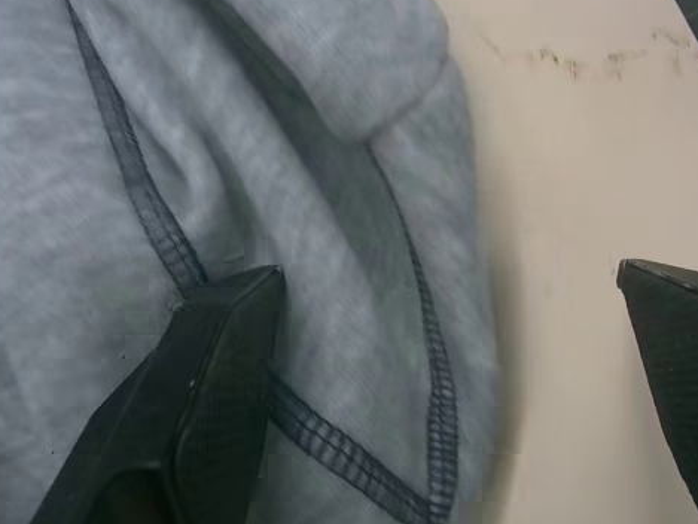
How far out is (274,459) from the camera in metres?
0.091

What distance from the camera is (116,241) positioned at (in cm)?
9.0

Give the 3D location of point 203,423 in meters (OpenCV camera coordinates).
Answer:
(-0.016, 0.018, 0.067)

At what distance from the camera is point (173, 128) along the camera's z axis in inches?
3.66

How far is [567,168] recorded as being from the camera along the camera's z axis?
0.129 meters

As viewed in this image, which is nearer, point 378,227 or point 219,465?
point 219,465

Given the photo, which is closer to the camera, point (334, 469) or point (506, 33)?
point (334, 469)

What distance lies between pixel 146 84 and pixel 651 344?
9.0 cm

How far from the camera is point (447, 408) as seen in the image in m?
0.099

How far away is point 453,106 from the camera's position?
0.098 metres

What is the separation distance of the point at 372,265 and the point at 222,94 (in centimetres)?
3.8

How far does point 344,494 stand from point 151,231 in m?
0.051

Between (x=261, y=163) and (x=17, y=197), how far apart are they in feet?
0.116

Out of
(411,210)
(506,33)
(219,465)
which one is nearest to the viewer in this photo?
(219,465)

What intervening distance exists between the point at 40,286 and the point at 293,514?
50 mm

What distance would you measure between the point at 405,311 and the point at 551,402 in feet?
0.119

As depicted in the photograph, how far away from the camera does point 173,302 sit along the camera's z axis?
0.091 meters

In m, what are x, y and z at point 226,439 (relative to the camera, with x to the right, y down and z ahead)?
(-0.015, 0.022, 0.073)

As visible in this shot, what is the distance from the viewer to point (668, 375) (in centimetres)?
8.6

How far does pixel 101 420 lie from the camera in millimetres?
65

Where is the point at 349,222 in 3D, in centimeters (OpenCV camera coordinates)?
(0.0, -0.7, 10.4)

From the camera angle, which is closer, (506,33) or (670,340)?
(670,340)

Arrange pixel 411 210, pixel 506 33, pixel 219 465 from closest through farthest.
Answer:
pixel 219 465 → pixel 411 210 → pixel 506 33
